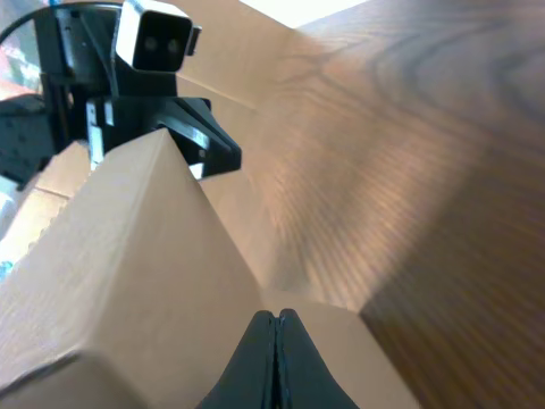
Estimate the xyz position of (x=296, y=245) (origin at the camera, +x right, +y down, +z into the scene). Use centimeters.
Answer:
(3.1, 5.3, 47.6)

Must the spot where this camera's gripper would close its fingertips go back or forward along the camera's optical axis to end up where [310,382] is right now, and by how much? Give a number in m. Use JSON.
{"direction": "back", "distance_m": 0.033}

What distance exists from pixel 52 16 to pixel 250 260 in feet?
1.434

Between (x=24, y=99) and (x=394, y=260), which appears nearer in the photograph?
(x=394, y=260)

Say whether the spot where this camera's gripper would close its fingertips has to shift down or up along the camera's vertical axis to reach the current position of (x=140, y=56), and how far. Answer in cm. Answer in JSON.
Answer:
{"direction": "up", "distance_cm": 13.6}

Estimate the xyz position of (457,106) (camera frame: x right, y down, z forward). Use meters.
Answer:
(0.144, -0.077, 0.286)

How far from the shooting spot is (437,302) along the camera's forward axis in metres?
0.246

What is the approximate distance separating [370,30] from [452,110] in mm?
240

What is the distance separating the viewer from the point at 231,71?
3.011 feet

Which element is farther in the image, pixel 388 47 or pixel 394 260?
pixel 388 47

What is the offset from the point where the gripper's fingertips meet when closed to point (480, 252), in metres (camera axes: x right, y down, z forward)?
(0.130, -0.004, 0.133)

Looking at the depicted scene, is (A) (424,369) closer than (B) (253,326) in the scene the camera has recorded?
No

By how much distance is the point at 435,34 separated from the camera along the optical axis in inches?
13.42

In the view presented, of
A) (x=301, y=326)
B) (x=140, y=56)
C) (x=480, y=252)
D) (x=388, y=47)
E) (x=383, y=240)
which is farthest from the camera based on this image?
(x=388, y=47)

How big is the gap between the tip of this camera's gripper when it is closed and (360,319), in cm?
23.9

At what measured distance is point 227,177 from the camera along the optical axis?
102.7cm

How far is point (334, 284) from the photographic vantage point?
369mm

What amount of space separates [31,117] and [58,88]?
0.036 metres

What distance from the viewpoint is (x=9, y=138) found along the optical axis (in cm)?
30.8

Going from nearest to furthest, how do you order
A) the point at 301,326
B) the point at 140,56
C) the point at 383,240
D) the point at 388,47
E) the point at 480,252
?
the point at 301,326 → the point at 480,252 → the point at 140,56 → the point at 383,240 → the point at 388,47

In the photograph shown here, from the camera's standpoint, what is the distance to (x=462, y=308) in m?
0.227

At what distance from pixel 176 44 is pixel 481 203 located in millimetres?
237

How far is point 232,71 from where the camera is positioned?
91.8cm

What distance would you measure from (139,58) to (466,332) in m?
0.275

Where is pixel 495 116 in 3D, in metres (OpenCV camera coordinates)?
(0.152, -0.060, 0.249)

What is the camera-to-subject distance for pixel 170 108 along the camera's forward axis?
25.8cm

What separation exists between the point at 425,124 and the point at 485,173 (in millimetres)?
87
